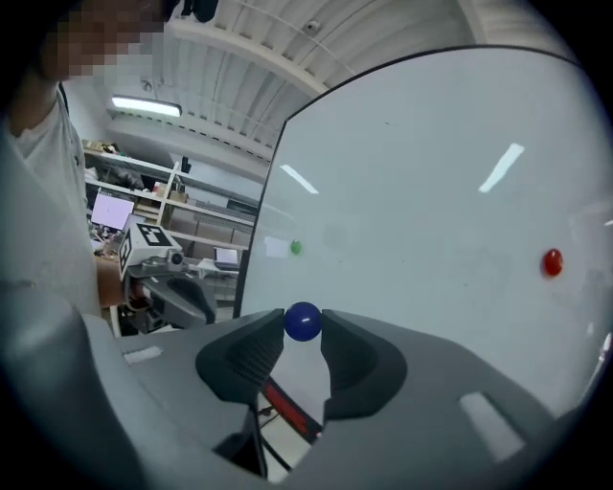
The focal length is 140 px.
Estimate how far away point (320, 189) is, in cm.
30.0
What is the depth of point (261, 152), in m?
2.138
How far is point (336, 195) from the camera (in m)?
0.266
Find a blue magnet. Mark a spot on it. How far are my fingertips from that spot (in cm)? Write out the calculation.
Where the fingertips would meet: pixel (297, 310), depth ≈ 10.7 cm
Blue magnet: pixel (302, 322), depth ≈ 8.7 cm
Ahead = object depth - fingertip depth = 8.7 - 10.7 = -2.0 cm
Right of the fingertips ≈ 0.4 cm
Down from the fingertips ≈ -0.1 cm
Distance = sqrt(ahead^2 + right^2 + down^2) = sqrt((-2.0)^2 + 0.4^2 + (-0.1)^2) = 2.0 cm
